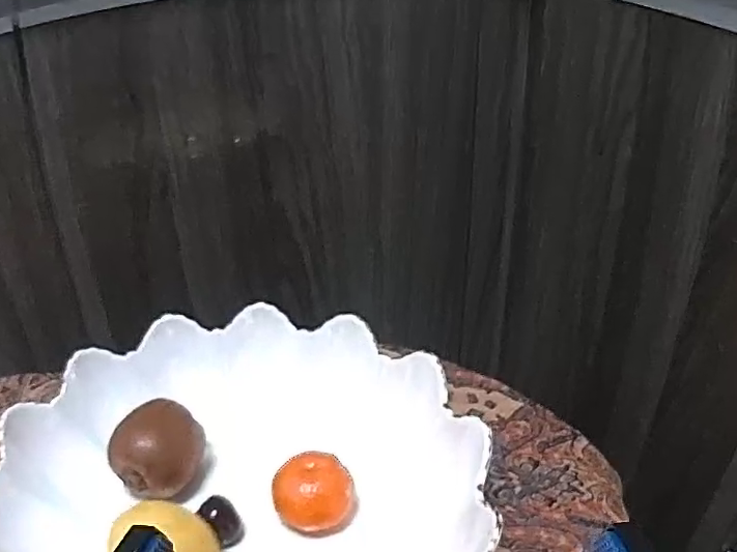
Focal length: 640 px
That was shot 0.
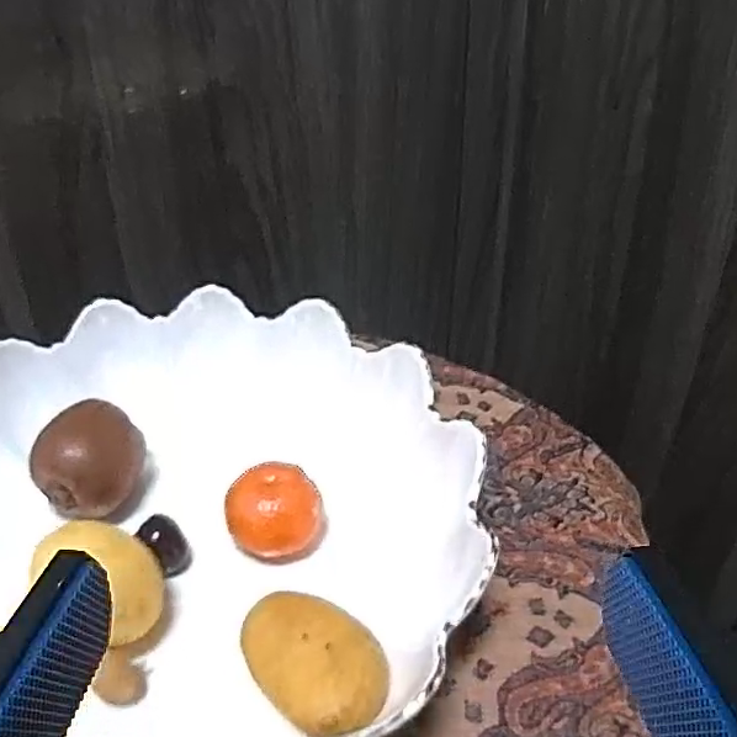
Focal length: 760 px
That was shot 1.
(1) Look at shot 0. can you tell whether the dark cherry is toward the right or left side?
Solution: Left.
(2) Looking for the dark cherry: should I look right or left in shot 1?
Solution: Left.
